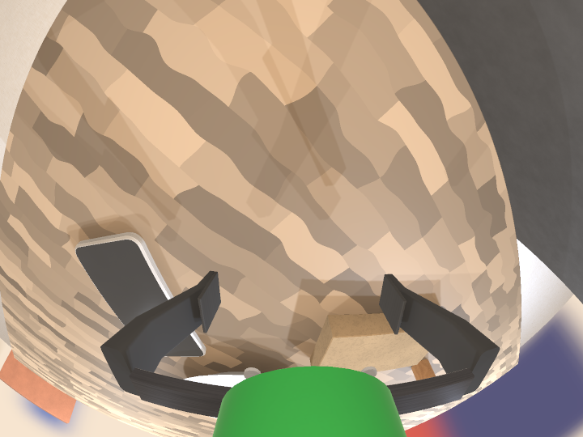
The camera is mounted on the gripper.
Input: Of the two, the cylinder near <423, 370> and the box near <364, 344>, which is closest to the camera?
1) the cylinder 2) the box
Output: 2
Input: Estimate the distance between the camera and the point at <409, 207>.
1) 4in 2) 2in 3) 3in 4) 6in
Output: 4
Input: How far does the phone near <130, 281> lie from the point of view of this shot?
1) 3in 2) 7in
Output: 2
